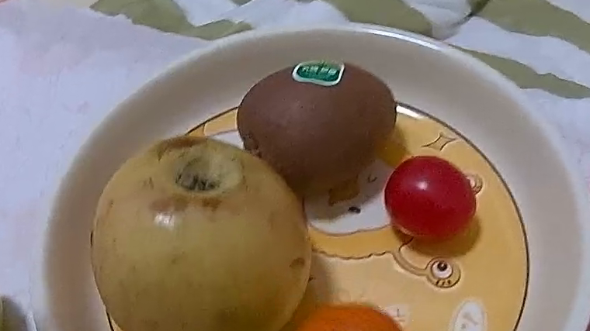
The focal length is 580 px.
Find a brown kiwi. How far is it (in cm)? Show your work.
Position in the image: (318, 124)
Edges: (269, 75), (370, 164)
Span in pixels = sqrt((370 - 269)^2 + (164 - 75)^2) = 135 px
Real span: about 5.2 cm
Distance = focal length * real span / span in pixels = 580 * 5.2 / 135 = 22.3 cm
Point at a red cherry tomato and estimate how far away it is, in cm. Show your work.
Position in the image: (428, 198)
Edges: (385, 198), (474, 198)
Span in pixels = 474 - 385 = 89 px
Real span: about 3.2 cm
Distance = focal length * real span / span in pixels = 580 * 3.2 / 89 = 20.9 cm
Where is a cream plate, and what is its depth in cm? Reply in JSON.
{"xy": [563, 205], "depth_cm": 20.0}
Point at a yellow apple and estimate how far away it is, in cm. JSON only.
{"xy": [198, 252], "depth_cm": 15.4}
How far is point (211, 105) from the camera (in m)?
0.255
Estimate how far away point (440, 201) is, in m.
0.203
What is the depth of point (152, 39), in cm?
33.3
